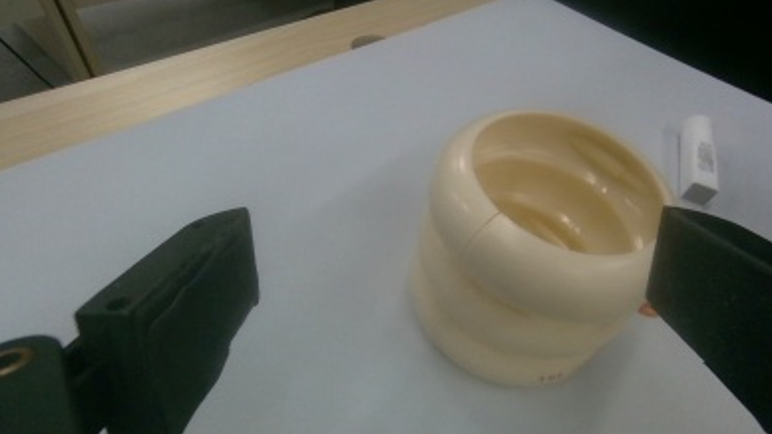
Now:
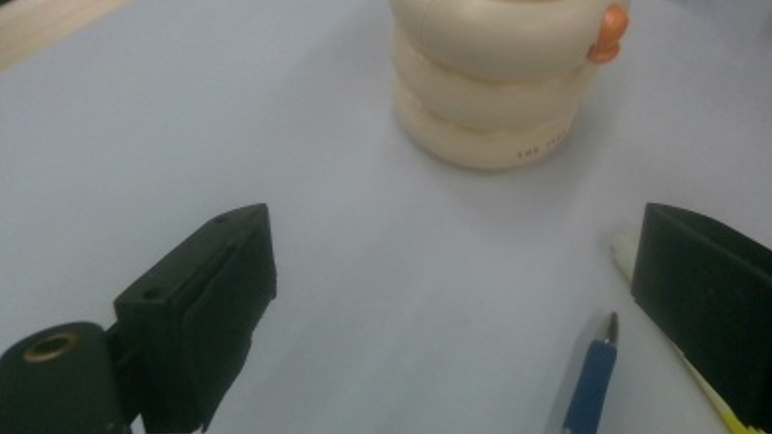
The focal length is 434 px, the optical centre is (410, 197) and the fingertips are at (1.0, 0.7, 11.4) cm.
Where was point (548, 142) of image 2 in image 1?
[571, 369]
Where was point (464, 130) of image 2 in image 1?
[483, 342]
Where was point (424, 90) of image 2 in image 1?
[448, 295]
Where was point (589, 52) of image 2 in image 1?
[642, 308]
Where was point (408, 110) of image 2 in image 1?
[426, 302]
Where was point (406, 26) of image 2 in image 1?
[446, 237]
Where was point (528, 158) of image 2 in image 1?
[548, 381]
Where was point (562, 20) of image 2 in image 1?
[610, 271]
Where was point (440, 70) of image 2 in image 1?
[473, 288]
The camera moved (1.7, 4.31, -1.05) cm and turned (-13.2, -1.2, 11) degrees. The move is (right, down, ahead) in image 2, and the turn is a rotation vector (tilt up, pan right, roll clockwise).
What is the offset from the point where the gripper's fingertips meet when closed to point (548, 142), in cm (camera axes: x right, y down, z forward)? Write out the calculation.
Same point in image 1: (571, 369)
Lens distortion: small
With the camera's turn undone = (571, 369) rotated by (13.2, 1.2, -11) degrees = (592, 230)
Disparity in y = 230 - 142 = 88 px
Pixels from centre = 230 - 197 = 33 px
Depth = (focal length · move down - pixels from centre · move ahead) / disparity = (434 · 4.31 - 33 · (-1.05)) / 88 = (1870.54 - (-34.65)) / 88 = 1905.19 / 88 = 21.6 cm
Right of the camera = (x - centre x) · depth / focal length = (548 - 410) · 21.6 / 434 = 6.9 cm
Down from the camera = (y - centre y) · depth / focal length = (142 - 197) · 21.6 / 434 = -2.7 cm
Offset = (right, down, depth) - fingertips = (6.9, -2.7, 21.6) - (1.0, 0.7, 11.4) = (5.9, -3.4, 10.2) cm
Is that point where the fingertips would close? no
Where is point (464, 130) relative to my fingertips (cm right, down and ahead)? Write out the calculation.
Same point in image 1: (483, 342)
Lens distortion: small
With the camera's turn undone = (483, 342) rotated by (13.2, 1.2, -11) degrees = (505, 222)
Disparity in y = 222 - 130 = 92 px
Pixels from centre = 222 - 197 = 25 px
Depth = (focal length · move down - pixels from centre · move ahead) / disparity = (434 · 4.31 - 25 · (-1.05)) / 92 = (1870.54 - (-26.25)) / 92 = 1896.79 / 92 = 20.6 cm
Right of the camera = (x - centre x) · depth / focal length = (464 - 410) · 20.6 / 434 = 2.6 cm
Down from the camera = (y - centre y) · depth / focal length = (130 - 197) · 20.6 / 434 = -3.2 cm
Offset = (right, down, depth) - fingertips = (2.6, -3.2, 20.6) - (1.0, 0.7, 11.4) = (1.6, -3.9, 9.2) cm
Is that point where the fingertips would close? no
